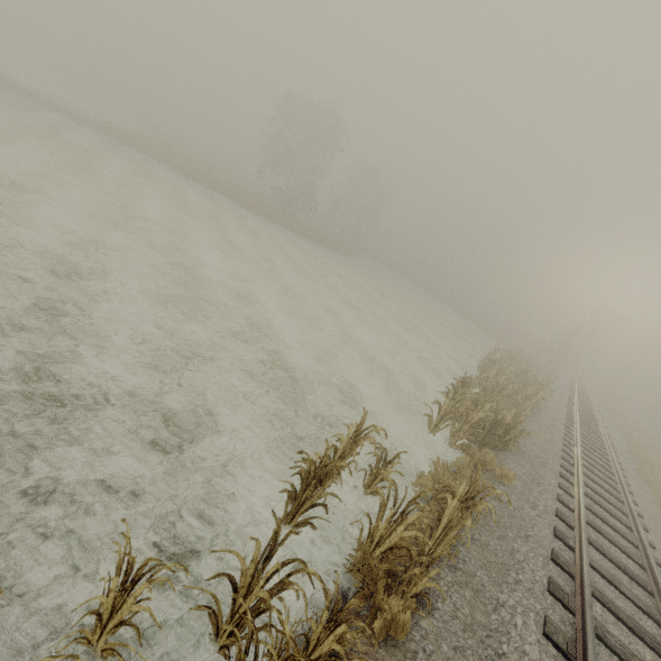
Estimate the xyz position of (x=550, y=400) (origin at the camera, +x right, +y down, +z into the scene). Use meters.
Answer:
(13.65, 4.34, 22.49)

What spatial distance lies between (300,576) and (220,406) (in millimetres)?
3292

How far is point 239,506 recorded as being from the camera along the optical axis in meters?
5.11

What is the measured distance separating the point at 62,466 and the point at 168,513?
4.61ft

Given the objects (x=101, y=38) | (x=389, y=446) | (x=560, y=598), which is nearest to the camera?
(x=560, y=598)

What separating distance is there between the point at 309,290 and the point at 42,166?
472 inches

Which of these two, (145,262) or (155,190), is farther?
(155,190)

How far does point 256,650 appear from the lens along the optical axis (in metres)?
2.45

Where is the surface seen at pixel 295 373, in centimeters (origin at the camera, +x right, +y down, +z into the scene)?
(-96, 117, 974)

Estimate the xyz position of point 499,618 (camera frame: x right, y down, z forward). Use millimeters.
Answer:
(2201, 3755, 4646)

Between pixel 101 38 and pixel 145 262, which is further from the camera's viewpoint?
pixel 101 38

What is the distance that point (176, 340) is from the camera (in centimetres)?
808

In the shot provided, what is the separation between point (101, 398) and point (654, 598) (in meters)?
10.8

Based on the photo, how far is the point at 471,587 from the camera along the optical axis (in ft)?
16.2

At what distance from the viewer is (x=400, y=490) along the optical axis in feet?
24.5

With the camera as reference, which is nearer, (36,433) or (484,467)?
(36,433)

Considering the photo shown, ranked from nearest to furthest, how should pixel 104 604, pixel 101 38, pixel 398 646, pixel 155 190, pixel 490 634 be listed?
pixel 104 604 → pixel 398 646 → pixel 490 634 → pixel 155 190 → pixel 101 38
